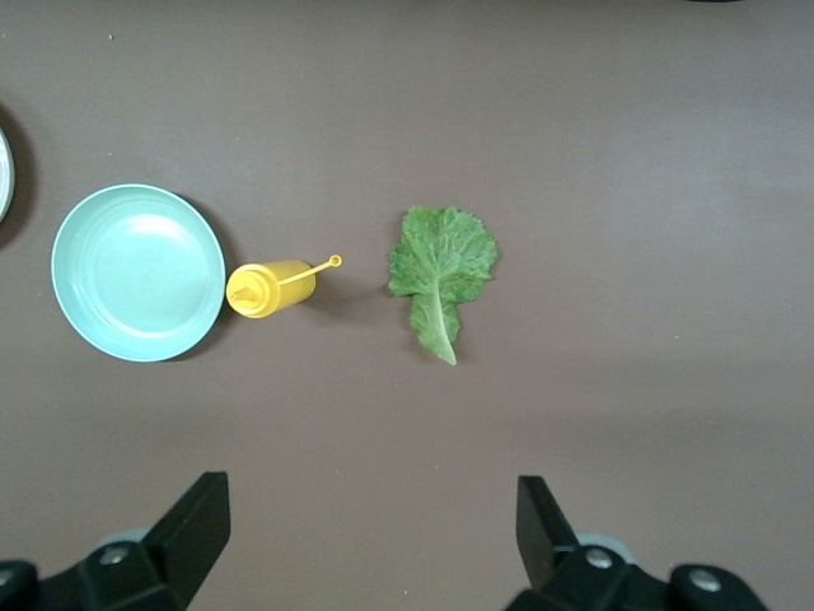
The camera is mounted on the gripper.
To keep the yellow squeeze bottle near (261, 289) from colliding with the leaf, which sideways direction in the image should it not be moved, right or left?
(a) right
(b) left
(a) right
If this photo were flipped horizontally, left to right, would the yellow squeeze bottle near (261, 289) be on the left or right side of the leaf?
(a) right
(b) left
(a) right
